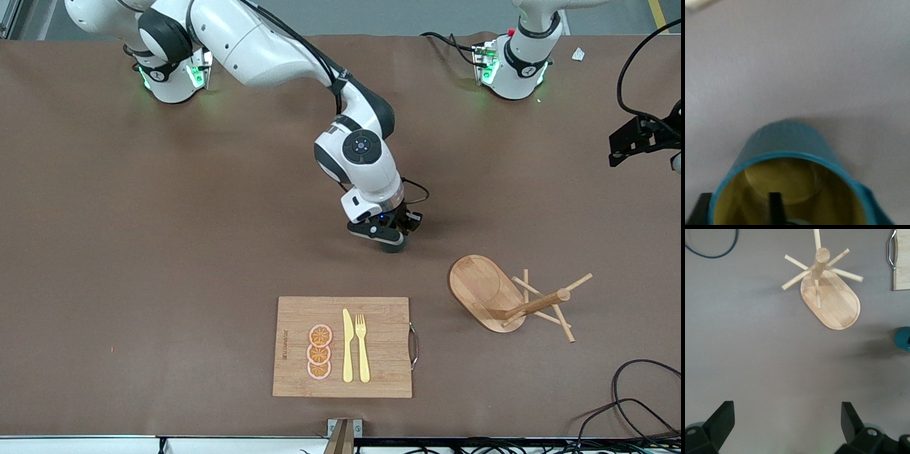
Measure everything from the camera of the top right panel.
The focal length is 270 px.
distant one of the teal cup at (791, 150), the spot at (788, 44): the spot at (788, 44)
the spot at (699, 129) depth value: 24 centimetres
closer: the spot at (869, 122) or the spot at (825, 220): the spot at (825, 220)
the spot at (844, 93) camera range: 22 centimetres
the spot at (904, 121) depth: 22 centimetres
camera depth of the spot at (878, 91): 22 centimetres
